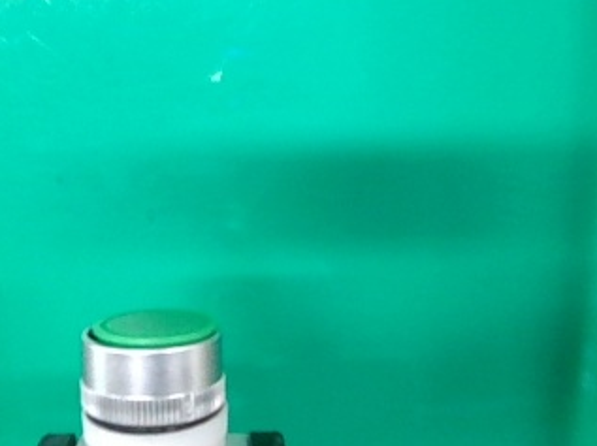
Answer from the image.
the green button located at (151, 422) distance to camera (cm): 12.9
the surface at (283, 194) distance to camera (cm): 21.8
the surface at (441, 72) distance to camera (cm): 21.2
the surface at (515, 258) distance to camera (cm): 22.7
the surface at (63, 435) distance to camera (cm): 15.3
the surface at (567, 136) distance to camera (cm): 21.9
